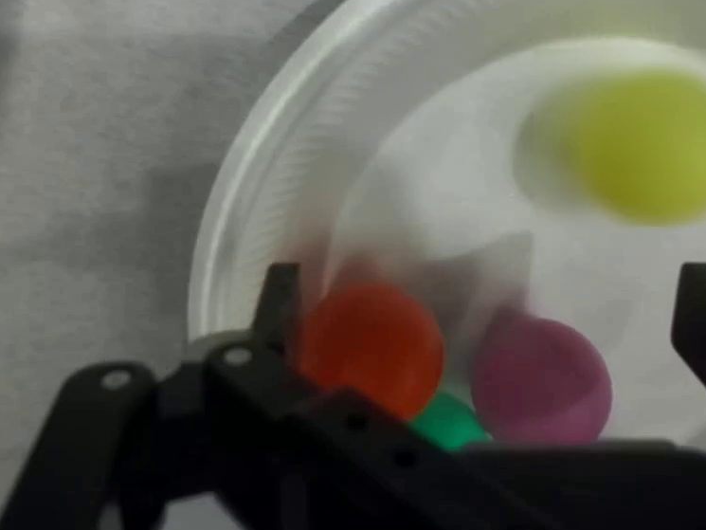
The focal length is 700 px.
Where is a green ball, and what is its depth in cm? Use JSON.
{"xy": [448, 422], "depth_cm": 19.1}
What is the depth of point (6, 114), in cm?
17.9
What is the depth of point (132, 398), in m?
0.104
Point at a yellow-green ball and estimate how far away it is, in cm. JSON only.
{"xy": [656, 149], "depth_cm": 17.9}
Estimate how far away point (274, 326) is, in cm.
12.8
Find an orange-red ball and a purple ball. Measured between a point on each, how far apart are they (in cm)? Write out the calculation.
Orange-red ball: pixel (371, 348), depth ≈ 17.1 cm
Purple ball: pixel (543, 380), depth ≈ 19.0 cm
Difference in the image plane ≈ 4.9 cm
Depth difference = 19.0 - 17.1 = 1.9 cm
Total distance = √(difference in the image plane² + depth difference²) = √(4.9² + 1.9²) = 5.3 cm
